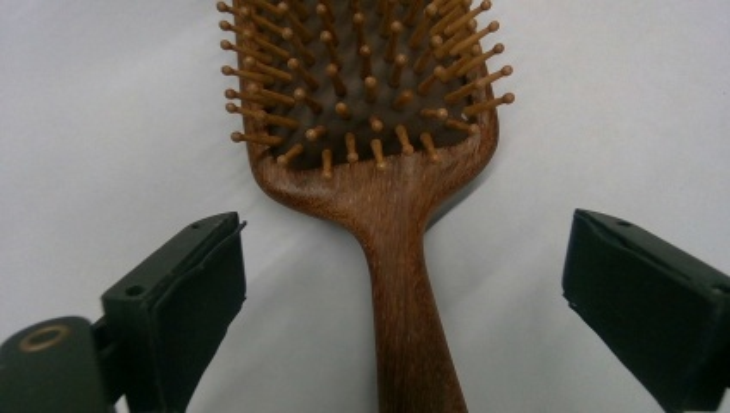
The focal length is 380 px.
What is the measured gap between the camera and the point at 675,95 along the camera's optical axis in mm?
135

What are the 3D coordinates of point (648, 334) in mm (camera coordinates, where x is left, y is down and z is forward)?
(-52, 24, 68)

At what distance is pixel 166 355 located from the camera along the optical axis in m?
0.061

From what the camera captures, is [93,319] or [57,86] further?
[57,86]

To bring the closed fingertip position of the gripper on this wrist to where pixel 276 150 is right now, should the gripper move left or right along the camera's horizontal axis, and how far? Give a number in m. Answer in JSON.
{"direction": "left", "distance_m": 0.035}

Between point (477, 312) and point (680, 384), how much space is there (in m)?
0.059

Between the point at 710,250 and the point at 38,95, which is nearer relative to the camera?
the point at 710,250

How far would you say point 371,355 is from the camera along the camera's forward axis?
0.384ft

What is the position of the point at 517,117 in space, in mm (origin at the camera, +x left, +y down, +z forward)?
(-55, -32, 135)

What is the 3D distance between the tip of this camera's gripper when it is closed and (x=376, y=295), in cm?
2.0

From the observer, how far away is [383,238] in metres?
0.111

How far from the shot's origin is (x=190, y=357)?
6.9 centimetres

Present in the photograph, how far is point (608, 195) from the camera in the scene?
0.418 feet

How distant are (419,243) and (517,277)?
0.037m

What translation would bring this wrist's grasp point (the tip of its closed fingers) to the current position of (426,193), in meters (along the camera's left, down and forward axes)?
(-0.009, -0.011, 0.000)

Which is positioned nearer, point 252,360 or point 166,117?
point 252,360

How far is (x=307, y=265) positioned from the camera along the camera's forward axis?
124 millimetres

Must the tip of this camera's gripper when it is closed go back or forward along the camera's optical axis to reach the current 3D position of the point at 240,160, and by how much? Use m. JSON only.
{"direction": "forward", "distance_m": 0.020}

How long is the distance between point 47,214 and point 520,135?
0.561 ft

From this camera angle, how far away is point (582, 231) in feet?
0.270

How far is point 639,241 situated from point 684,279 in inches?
0.46

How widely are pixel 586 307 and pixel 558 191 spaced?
0.178 ft

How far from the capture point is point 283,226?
12.8cm

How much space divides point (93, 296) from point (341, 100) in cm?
10.5

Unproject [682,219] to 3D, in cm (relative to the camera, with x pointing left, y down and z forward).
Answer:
(-10.7, 0.4, 12.5)
